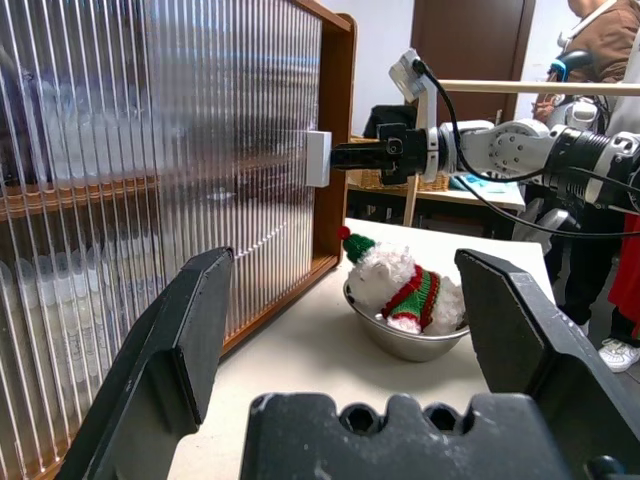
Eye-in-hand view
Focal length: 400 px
**Question:** How long would a straight line from the spot at pixel [39, 313] to the spot at pixel [101, 202] be in cm? Tell me briefly.
**Answer:** Looks like 6.7 cm.

**Question:** Taking depth into account, what's the distance between the spot at pixel [9, 24] and the spot at pixel [120, 114] in cm? Tell me briefly.
**Answer:** About 6.4 cm apart.

**Question:** Measure the straight-line distance from the spot at pixel [521, 133] to the spot at pixel [238, 151]. (Unit: cm) Answer in a sentence.
**Answer:** My estimate is 27.1 cm.

**Question:** Which is closer: the spot at pixel [272, 141], the spot at pixel [39, 313]? Answer in a sentence.
**Answer:** The closer one is the spot at pixel [39, 313].

**Question:** The spot at pixel [120, 114] or the spot at pixel [238, 151]: which one is nearer the camera? Answer in a sentence.
**Answer:** The spot at pixel [120, 114] is closer.

**Question:** Tell me the distance from the camera to the spot at pixel [9, 24]. (Unit: cm) Tell me briefly.
**Answer:** Around 17.2 cm.

**Question:** Which is farther from the spot the photo was taken from, the spot at pixel [101, 202] or the spot at pixel [521, 133]? Answer in a sentence.
**Answer:** I think the spot at pixel [521, 133].

